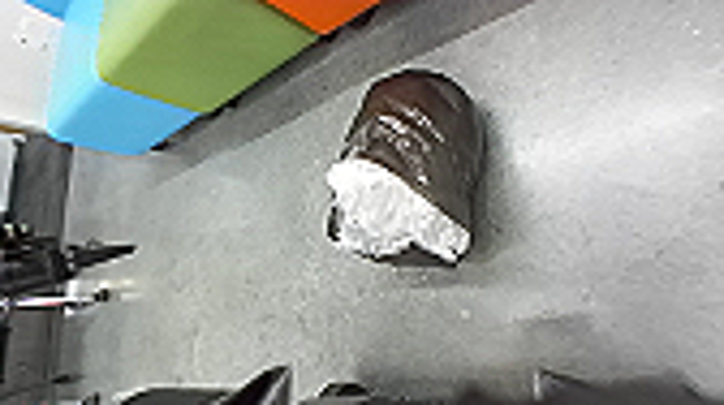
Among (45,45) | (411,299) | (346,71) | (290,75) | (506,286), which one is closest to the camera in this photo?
(506,286)

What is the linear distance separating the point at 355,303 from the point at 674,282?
2.040 ft

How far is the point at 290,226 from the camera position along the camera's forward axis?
1150 millimetres

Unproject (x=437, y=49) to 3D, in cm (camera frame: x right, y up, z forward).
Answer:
(17.5, 35.0, 89.1)

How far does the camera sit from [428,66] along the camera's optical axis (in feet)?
2.95

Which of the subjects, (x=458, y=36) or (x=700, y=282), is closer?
(x=700, y=282)

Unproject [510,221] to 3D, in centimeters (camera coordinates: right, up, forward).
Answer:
(28.3, -3.8, 73.7)

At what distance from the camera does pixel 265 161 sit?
127.9cm

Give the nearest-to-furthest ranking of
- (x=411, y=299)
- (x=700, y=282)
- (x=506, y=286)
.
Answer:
(x=700, y=282)
(x=506, y=286)
(x=411, y=299)

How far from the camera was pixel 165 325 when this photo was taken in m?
1.58

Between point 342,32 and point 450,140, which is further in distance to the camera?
point 342,32

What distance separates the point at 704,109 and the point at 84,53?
5.173ft

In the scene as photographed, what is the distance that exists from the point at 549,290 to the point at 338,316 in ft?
1.67

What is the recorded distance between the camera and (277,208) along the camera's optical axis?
120.1 centimetres

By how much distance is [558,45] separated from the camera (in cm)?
72.4

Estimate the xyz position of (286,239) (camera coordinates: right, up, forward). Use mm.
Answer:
(-220, -110, 1154)

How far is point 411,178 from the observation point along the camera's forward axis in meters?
0.61

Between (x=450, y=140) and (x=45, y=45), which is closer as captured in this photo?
(x=450, y=140)

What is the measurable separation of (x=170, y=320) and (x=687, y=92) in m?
1.71

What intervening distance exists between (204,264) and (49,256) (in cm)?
98.1

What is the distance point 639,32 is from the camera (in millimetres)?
644

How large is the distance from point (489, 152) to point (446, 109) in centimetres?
16.0

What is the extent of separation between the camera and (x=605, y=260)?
63.2 cm
